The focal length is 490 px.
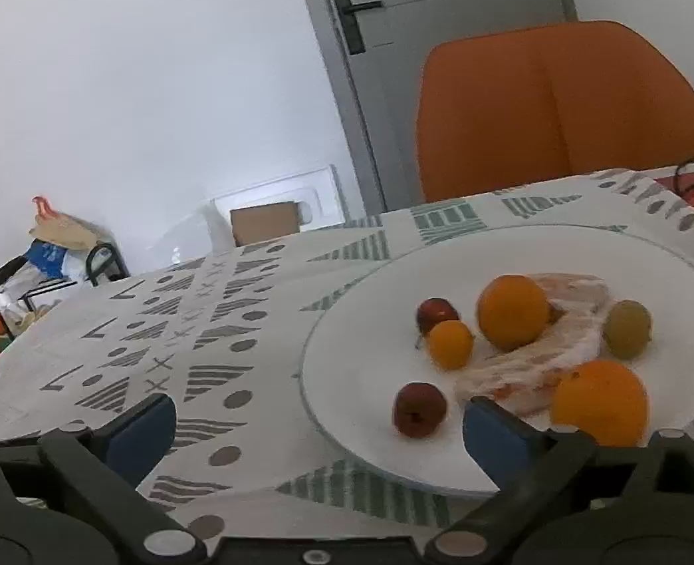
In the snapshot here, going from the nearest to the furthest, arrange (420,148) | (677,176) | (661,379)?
(661,379), (677,176), (420,148)

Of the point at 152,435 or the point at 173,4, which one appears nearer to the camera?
the point at 152,435

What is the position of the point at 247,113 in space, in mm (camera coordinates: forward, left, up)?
(1634, 340, 587)

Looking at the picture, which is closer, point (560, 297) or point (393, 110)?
point (560, 297)

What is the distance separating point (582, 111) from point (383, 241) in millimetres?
473

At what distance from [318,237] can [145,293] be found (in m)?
0.190

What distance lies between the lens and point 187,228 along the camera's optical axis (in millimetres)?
1657

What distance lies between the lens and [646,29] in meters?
1.013

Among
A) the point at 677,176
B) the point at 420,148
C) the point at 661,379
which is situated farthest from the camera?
the point at 420,148

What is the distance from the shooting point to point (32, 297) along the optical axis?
187.1 cm

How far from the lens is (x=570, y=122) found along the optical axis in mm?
689

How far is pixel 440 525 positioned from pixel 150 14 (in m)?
1.822

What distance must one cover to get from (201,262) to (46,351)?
0.194m

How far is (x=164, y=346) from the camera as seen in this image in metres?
0.359

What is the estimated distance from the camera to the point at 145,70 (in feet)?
5.150

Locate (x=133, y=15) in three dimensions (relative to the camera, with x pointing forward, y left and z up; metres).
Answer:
(1.479, 0.753, 0.961)

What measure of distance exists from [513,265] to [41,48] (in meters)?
1.996

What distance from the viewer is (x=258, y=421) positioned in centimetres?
26.4

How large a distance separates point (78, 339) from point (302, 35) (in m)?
1.393

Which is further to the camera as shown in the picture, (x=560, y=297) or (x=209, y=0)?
(x=209, y=0)

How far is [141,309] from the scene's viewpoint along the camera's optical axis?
45.4 cm

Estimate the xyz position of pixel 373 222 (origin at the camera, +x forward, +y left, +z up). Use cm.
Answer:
(49.6, -2.6, 6.0)

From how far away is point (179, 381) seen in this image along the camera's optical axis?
317 millimetres
